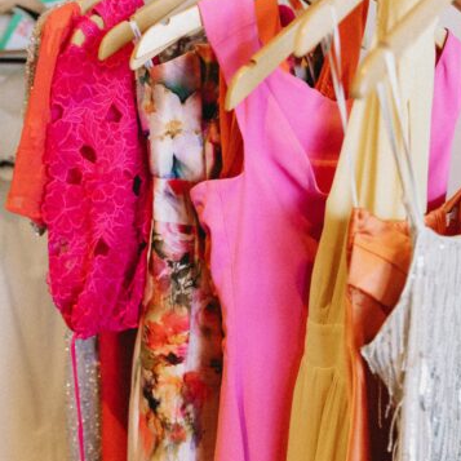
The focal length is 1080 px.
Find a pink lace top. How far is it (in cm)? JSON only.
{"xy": [97, 182], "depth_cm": 163.8}
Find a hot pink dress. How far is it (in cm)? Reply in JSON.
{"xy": [258, 297], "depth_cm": 158.7}
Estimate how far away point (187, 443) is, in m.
1.682
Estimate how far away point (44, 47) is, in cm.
168.0
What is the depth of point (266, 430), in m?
1.606
